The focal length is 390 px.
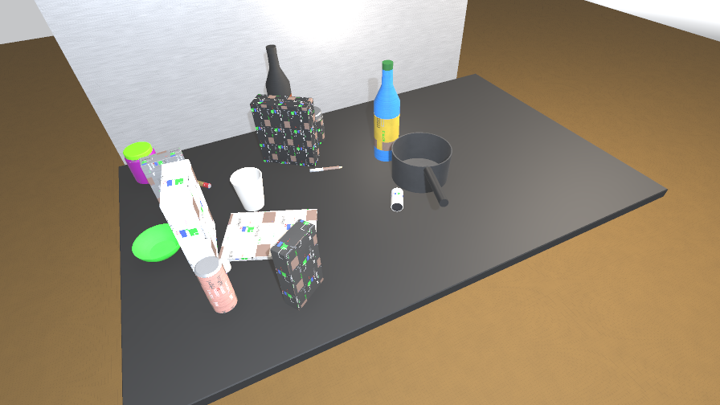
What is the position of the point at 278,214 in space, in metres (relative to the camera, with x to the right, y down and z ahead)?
(-0.218, 0.031, 1.037)

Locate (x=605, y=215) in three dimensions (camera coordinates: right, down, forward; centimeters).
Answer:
(64.0, 3.5, 101.0)

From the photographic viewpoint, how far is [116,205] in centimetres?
213.4

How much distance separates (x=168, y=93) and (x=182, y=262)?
656 mm

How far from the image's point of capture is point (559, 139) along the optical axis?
4.174ft

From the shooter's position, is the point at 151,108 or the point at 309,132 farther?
the point at 151,108

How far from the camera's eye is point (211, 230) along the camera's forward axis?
95.3 centimetres

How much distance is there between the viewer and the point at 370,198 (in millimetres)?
1089

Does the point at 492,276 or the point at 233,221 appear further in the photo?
the point at 492,276

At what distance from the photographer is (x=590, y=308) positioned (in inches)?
62.17

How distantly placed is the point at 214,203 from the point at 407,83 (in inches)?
39.65

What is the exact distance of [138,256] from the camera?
90.9 cm

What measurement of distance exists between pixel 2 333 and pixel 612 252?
264.2 centimetres

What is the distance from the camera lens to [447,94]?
1.52 meters

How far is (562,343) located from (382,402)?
72.2cm

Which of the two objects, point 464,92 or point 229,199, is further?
point 464,92

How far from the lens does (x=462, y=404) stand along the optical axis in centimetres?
132.4
